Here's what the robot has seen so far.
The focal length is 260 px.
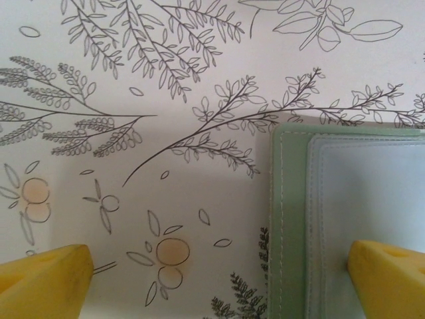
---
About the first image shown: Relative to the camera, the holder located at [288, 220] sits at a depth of 0.096m.
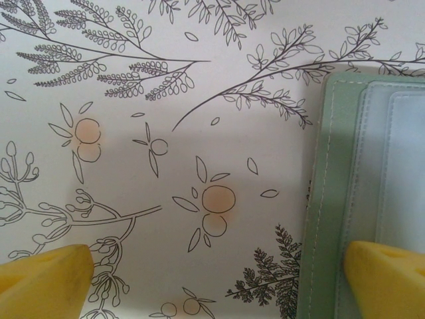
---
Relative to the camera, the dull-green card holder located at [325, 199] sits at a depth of 0.090m.
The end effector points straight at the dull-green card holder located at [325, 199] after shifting 0.037m to the right and 0.020m up.
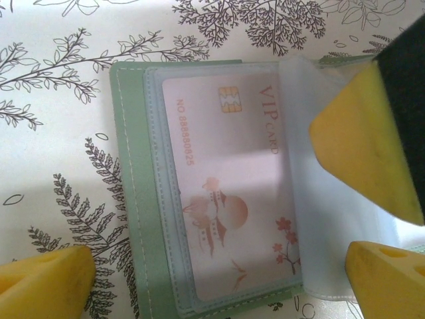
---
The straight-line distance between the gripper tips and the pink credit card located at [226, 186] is 0.025m.
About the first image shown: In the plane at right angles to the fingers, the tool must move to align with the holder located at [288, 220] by 0.026m to the right and 0.010m up.
